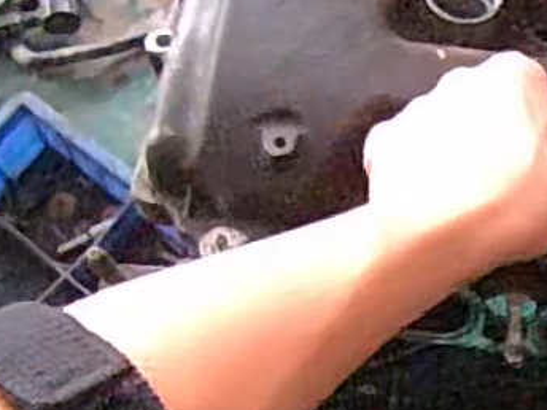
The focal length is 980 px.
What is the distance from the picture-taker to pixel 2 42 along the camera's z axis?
1.14 m

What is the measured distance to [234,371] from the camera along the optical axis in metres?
0.21

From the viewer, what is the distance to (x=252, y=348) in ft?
0.71

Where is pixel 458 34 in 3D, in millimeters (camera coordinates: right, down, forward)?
(87, -80, 451)

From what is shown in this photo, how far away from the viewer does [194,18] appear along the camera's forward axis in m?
0.46

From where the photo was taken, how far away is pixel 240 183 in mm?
428

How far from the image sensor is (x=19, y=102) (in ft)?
3.33

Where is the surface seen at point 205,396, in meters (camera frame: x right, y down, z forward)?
(-0.013, 0.039, 0.204)

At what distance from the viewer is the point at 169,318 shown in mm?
212

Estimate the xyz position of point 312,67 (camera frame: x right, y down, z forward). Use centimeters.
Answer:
(1.7, -5.9, 41.9)

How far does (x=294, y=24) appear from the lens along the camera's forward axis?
423 millimetres

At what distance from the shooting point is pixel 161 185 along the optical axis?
0.44 meters
